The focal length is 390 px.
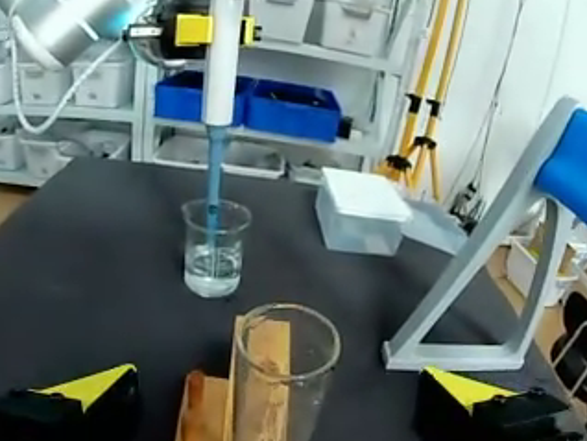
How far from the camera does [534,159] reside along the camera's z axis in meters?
0.244

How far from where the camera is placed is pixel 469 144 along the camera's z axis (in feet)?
7.807

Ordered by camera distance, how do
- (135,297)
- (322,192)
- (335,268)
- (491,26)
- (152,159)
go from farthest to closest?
(491,26)
(152,159)
(322,192)
(335,268)
(135,297)

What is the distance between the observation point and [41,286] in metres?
0.337

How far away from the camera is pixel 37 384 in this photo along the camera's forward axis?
24.1 cm

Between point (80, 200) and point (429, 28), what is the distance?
1521 mm

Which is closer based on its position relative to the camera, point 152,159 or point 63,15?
point 63,15

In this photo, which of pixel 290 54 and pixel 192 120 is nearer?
pixel 192 120

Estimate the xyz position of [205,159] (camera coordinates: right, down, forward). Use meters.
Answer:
(-0.452, -0.318, 1.970)

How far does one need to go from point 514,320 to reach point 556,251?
19.0 cm

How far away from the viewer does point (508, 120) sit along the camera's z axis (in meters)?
2.304

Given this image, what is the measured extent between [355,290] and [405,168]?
53.12 inches

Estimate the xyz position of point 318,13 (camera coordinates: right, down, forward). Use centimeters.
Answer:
(11.4, -90.2, 153.0)

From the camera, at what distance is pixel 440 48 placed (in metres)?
2.019

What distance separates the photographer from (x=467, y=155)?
2.418 m

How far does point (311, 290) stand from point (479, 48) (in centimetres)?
231.8

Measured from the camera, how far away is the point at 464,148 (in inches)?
94.15

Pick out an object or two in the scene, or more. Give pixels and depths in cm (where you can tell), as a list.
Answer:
- clear test tube [277,416]
- white box [364,207]: 48.7 cm
